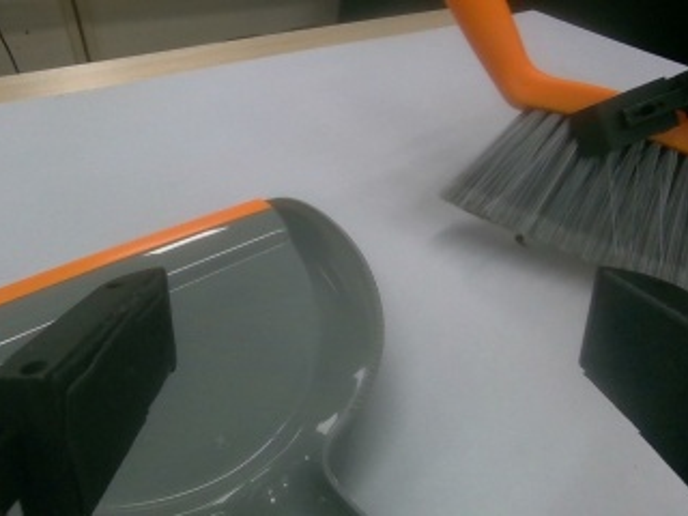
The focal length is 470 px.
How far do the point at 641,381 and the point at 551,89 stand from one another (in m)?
0.190

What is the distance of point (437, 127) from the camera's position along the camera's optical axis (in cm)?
35.4

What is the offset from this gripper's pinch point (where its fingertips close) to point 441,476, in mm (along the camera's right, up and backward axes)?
(27, -70, -51)

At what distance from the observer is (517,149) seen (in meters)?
0.234

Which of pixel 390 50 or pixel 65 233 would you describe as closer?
pixel 65 233

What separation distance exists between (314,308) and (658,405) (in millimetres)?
150

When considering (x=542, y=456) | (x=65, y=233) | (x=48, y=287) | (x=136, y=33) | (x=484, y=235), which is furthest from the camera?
(x=136, y=33)

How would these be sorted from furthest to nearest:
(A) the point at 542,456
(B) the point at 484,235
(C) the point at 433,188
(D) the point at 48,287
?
(C) the point at 433,188 > (B) the point at 484,235 > (D) the point at 48,287 > (A) the point at 542,456

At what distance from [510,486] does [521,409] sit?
0.033m

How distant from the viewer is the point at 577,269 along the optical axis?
0.834 feet

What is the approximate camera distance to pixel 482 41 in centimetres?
22.9

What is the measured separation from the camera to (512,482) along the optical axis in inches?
6.52

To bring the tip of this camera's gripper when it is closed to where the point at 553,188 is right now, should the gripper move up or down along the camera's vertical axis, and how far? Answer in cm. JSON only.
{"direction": "up", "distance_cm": 4.0}

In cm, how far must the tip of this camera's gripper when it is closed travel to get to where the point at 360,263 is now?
8.6

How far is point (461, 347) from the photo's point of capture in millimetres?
207

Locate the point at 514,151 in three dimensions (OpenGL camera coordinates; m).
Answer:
(0.085, 0.053, -0.234)

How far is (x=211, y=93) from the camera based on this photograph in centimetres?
35.3

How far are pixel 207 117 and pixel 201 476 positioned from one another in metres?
0.251

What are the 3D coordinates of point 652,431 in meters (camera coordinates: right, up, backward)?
(0.049, -0.027, -0.075)

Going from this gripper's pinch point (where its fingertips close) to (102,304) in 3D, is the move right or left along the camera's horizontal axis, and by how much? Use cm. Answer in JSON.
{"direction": "left", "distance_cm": 4.8}

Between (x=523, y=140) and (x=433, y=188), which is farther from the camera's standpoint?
(x=433, y=188)

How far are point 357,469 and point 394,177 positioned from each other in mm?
187

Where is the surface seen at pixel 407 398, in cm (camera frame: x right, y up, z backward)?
(2.5, -5.6, -18.4)

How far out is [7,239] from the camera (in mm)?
218

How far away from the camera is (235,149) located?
0.300m

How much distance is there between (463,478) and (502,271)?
0.374ft

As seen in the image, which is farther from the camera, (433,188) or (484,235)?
(433,188)
